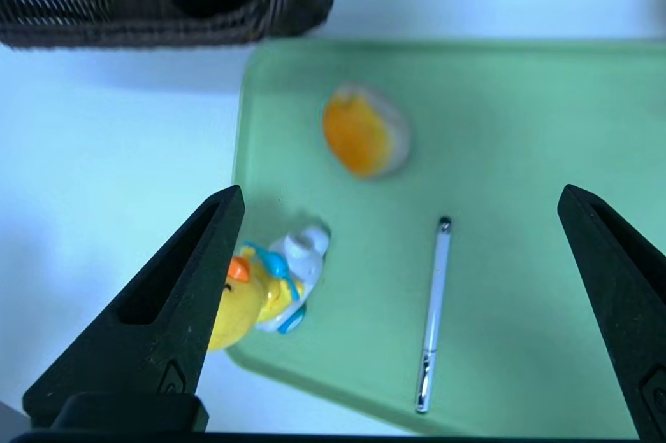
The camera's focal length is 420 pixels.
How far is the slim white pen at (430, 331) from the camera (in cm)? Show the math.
Actual size ≈ 13.6 cm
Opposite edges: (421, 412), (445, 217)
Apparent size = √((445 − 421)² + (412 − 217)²) = 196 px
Distance = focal length × actual size / apparent size = 420 × 13.6 / 196 = 29.1 cm
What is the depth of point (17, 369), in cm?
48.9
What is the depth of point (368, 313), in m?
0.306
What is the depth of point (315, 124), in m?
0.317
